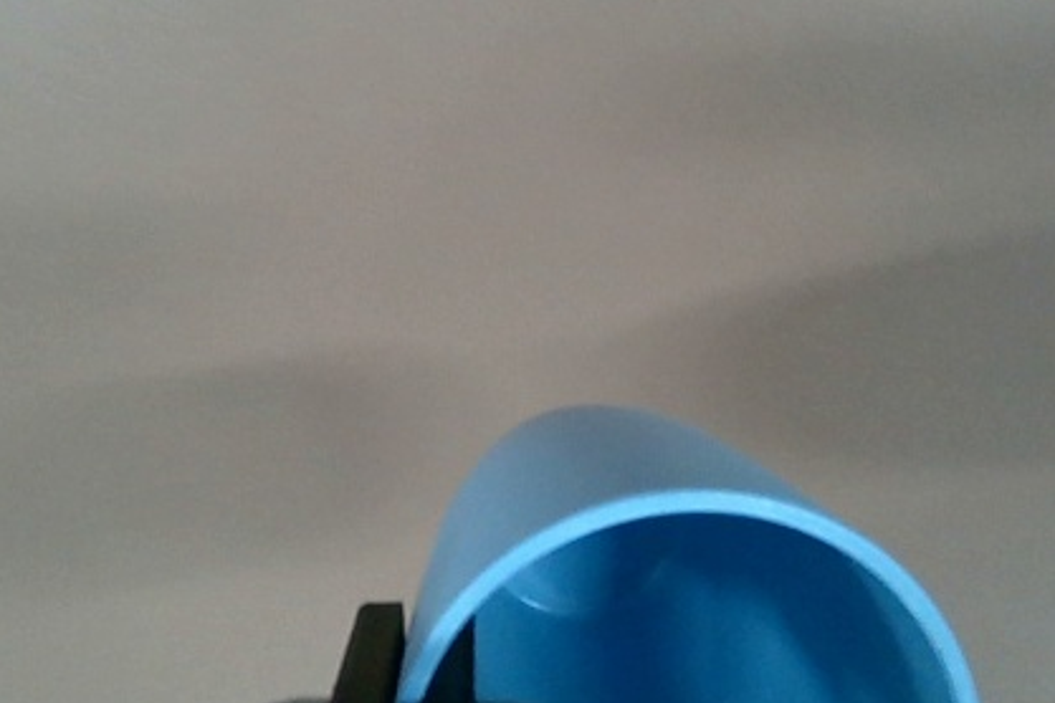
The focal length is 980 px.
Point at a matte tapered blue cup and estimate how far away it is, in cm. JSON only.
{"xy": [656, 590], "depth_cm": 23.9}
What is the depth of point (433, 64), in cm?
29.6
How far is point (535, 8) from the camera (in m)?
0.29
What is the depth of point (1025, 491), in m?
0.34
